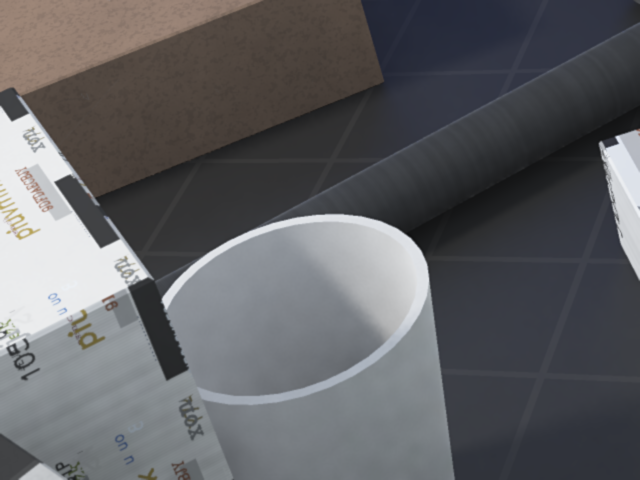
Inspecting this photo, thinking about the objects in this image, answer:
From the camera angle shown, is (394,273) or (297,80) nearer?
(394,273)

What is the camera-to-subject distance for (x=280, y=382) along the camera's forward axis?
21.59 inches

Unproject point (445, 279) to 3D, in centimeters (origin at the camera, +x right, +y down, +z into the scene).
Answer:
(4.0, 1.3, 63.5)

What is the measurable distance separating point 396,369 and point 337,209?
16.3 cm

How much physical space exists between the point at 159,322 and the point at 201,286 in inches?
5.83

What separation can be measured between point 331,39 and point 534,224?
0.396 ft

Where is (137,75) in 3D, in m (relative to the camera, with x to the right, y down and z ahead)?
(-0.065, -0.058, 0.705)

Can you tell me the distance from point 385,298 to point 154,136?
21.2 cm

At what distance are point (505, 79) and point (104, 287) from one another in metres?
0.367

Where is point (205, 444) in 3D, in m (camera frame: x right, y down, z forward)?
(-0.023, 0.041, 0.396)

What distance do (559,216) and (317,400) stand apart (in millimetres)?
194

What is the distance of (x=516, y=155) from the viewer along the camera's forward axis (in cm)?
65.5

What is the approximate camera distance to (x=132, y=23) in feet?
2.344

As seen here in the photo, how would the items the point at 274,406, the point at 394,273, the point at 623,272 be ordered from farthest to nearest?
1. the point at 623,272
2. the point at 394,273
3. the point at 274,406

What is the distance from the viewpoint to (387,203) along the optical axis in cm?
64.2

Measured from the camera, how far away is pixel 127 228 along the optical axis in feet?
2.315

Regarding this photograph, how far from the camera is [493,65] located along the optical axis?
727 mm

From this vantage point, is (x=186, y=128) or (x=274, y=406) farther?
(x=186, y=128)

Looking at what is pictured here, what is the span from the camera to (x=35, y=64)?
709mm

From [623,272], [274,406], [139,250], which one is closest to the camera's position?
[274,406]

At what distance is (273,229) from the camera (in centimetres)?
52.9

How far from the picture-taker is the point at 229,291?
0.532 m

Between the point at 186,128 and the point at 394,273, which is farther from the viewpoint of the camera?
the point at 186,128
